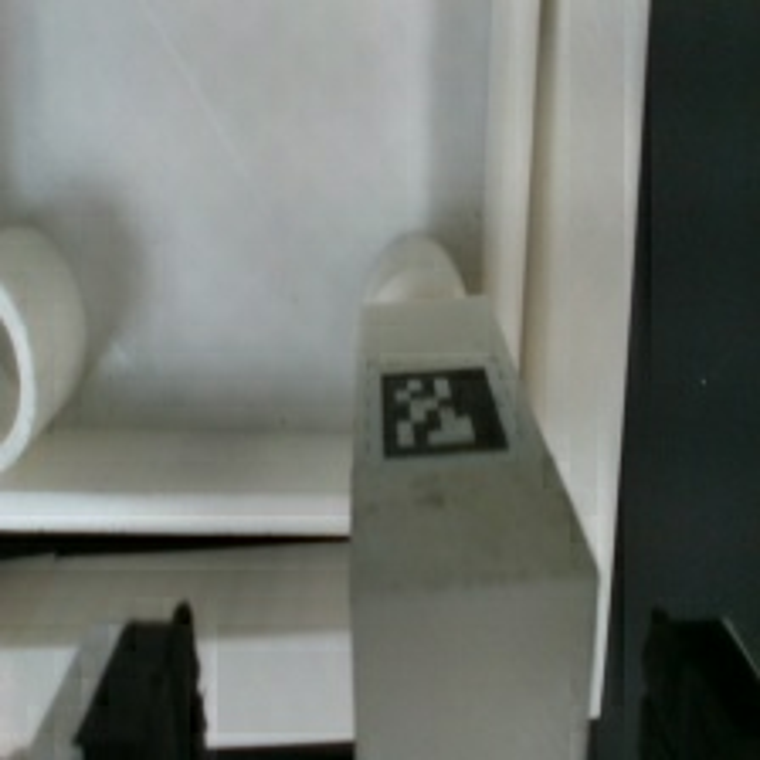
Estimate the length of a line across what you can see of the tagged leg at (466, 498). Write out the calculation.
True size: about 3.1 cm
Opposite edges: (354, 498), (568, 498)
Apparent size = 568 - 354 = 214 px
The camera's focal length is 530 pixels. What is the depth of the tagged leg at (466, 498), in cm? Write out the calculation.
Depth = focal length * true size / apparent size = 530 * 3.1 / 214 = 7.7 cm
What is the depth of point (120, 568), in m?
0.173
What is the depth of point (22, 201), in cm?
15.7
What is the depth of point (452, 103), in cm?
15.3
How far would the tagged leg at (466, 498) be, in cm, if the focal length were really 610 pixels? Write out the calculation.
Depth = focal length * true size / apparent size = 610 * 3.1 / 214 = 8.8 cm
